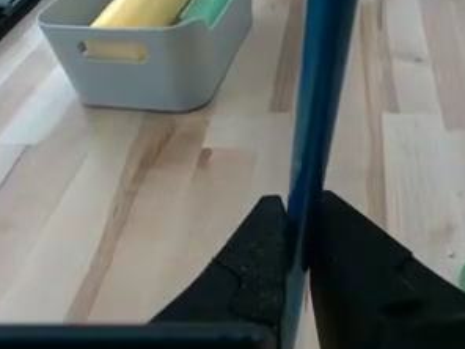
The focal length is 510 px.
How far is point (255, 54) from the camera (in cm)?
47.6
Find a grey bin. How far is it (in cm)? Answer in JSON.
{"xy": [170, 82], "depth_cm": 39.3}
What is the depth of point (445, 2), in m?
0.514
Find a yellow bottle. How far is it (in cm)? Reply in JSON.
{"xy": [150, 2], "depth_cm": 41.7}
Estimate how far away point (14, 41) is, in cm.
55.6
